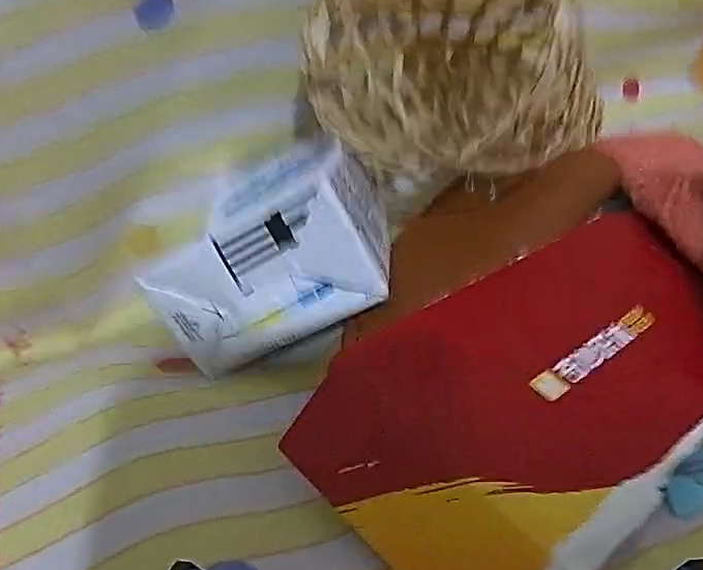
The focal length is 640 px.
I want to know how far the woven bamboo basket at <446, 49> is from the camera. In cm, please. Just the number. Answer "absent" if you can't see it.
18.6
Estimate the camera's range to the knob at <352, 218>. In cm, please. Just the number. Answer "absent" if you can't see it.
absent
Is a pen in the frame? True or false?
False
